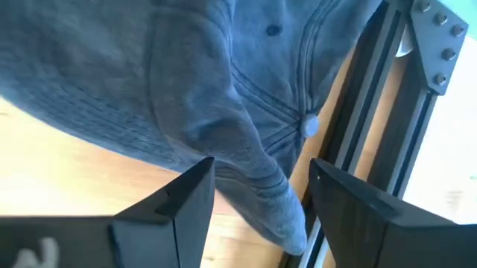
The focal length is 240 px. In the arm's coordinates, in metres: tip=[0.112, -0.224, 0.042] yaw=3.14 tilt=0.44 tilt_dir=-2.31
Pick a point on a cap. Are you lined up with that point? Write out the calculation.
Cap: pixel (257, 174)
Where the gripper would land: (254, 171)
Error right in the picture ≈ 0.002 m
Error up in the picture ≈ -0.002 m
Picture right, in the arm's axes = (cos(yaw), sin(yaw)) = (cos(3.14), sin(3.14)) = (-1.000, 0.002)
Picture up, in the arm's axes = (-sin(yaw), cos(yaw)) = (-0.002, -1.000)
Move = error right × picture right + error up × picture up = 0.002 × (-1.000, 0.002) + (-0.002) × (-0.002, -1.000) = (-0.002, 0.002) m
Goal = tip + move = (0.112, -0.224) + (-0.002, 0.002) = (0.110, -0.222) m
Distance to move = √((-0.002)² + 0.002²) = 0.003 m
Lined up (within 0.02 m)? 0.003 < 0.02, so yes
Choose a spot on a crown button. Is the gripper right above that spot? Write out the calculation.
Crown button: pixel (306, 127)
Where the gripper would land: (254, 171)
Error right in the picture ≈ 0.049 m
Error up in the picture ≈ 0.020 m
Picture right, in the arm's axes = (cos(yaw), sin(yaw)) = (cos(3.14), sin(3.14)) = (-1.000, 0.002)
Picture up, in the arm's axes = (-sin(yaw), cos(yaw)) = (-0.002, -1.000)
Move = error right × picture right + error up × picture up = 0.049 × (-1.000, 0.002) + 0.020 × (-0.002, -1.000) = (-0.049, -0.020) m
Goal = tip + move = (0.112, -0.224) + (-0.049, -0.020) = (0.063, -0.244) m
Distance to move = √((-0.049)² + (-0.020)²) = 0.053 m
Lined up (within 0.02 m)? 0.053 ≥ 0.02, so no
